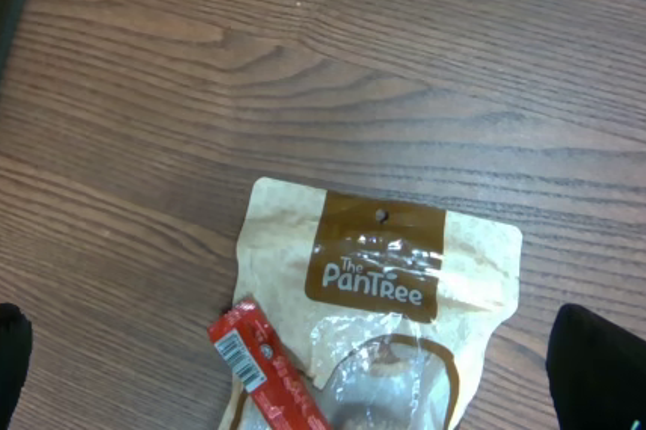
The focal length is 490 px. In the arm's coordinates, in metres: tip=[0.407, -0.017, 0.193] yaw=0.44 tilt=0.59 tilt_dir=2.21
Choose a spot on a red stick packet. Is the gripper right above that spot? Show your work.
Red stick packet: at (243, 337)
Spot straight below the gripper: (320, 256)
Gap right in the image ≈ -0.044 m
Gap up in the image ≈ -0.046 m
Image right, in the arm's axes = (cos(yaw), sin(yaw)) = (cos(0.44), sin(0.44)) = (0.905, 0.426)
Image up, in the arm's axes = (-sin(yaw), cos(yaw)) = (-0.426, 0.905)
Move = gap right × image right + gap up × image up = -0.044 × (0.905, 0.426) + (-0.046) × (-0.426, 0.905) = (-0.020, -0.060) m
Target = tip + move = (0.407, -0.017) + (-0.020, -0.060) = (0.387, -0.077) m
Distance to move = √((-0.020)² + (-0.060)²) = 0.063 m
Lined up (within 0.02 m)? 0.063 ≥ 0.02, so no
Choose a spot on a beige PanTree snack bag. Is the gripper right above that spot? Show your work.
Beige PanTree snack bag: at (378, 278)
Spot straight below the gripper: (320, 256)
Gap right in the image ≈ 0.032 m
Gap up in the image ≈ -0.012 m
Image right, in the arm's axes = (cos(yaw), sin(yaw)) = (cos(0.44), sin(0.44)) = (0.905, 0.426)
Image up, in the arm's axes = (-sin(yaw), cos(yaw)) = (-0.426, 0.905)
Move = gap right × image right + gap up × image up = 0.032 × (0.905, 0.426) + (-0.012) × (-0.426, 0.905) = (0.034, 0.003) m
Target = tip + move = (0.407, -0.017) + (0.034, 0.003) = (0.441, -0.014) m
Distance to move = √(0.034² + 0.003²) = 0.034 m
Lined up (within 0.02 m)? 0.034 ≥ 0.02, so no
